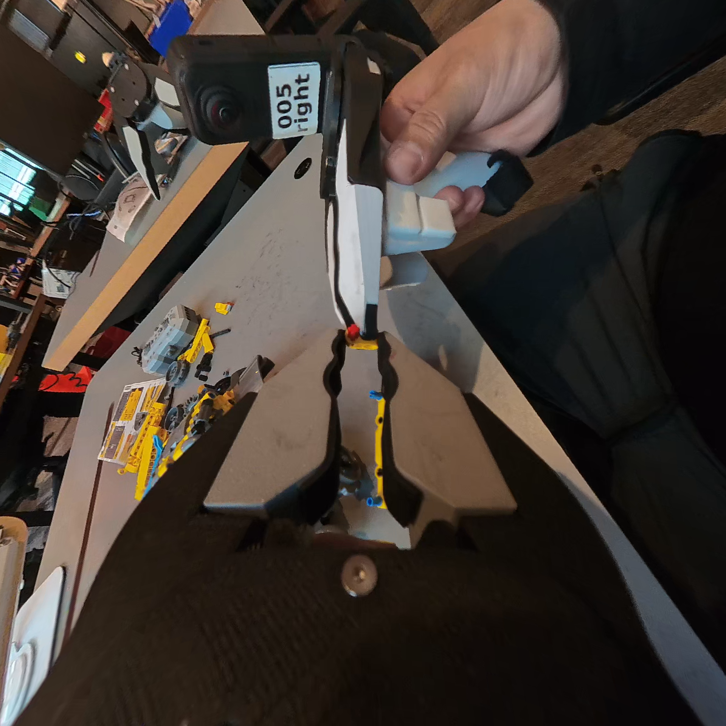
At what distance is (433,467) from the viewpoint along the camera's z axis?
7.2 centimetres

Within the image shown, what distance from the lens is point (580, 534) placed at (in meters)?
0.059

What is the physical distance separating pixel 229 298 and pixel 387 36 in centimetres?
99.5

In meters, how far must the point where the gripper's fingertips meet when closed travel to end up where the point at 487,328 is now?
0.205

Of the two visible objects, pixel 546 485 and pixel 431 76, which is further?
pixel 431 76

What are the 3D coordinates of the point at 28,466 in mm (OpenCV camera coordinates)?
(-1954, 606, 1777)

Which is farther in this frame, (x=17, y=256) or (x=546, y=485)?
(x=17, y=256)

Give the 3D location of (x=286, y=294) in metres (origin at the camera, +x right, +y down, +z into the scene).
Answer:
(-0.087, -0.078, 0.346)

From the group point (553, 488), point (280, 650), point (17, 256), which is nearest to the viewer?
point (280, 650)

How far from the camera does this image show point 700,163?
0.726ft

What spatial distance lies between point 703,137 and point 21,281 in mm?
6401

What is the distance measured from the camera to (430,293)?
0.232 meters

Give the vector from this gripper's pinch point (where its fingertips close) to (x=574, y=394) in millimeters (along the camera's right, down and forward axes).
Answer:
(182, 42, 109)

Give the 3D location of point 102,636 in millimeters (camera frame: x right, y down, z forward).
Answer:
(-40, 42, 46)

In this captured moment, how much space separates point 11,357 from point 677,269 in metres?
2.299

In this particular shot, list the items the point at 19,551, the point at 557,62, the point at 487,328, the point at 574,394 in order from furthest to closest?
the point at 19,551
the point at 487,328
the point at 574,394
the point at 557,62

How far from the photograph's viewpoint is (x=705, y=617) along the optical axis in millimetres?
181

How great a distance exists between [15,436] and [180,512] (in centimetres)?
218.2

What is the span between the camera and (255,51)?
0.157 metres

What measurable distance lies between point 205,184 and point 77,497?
55.3 centimetres

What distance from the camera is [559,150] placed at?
967mm

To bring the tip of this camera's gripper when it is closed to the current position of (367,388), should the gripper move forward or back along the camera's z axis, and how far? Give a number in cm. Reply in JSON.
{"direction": "forward", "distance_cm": 8.4}

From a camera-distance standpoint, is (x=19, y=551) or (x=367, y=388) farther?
(x=19, y=551)

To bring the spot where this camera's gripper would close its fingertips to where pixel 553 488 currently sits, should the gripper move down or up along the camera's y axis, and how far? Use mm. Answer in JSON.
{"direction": "down", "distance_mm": 43}

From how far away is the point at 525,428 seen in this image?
165mm

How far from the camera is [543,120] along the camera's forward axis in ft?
0.570
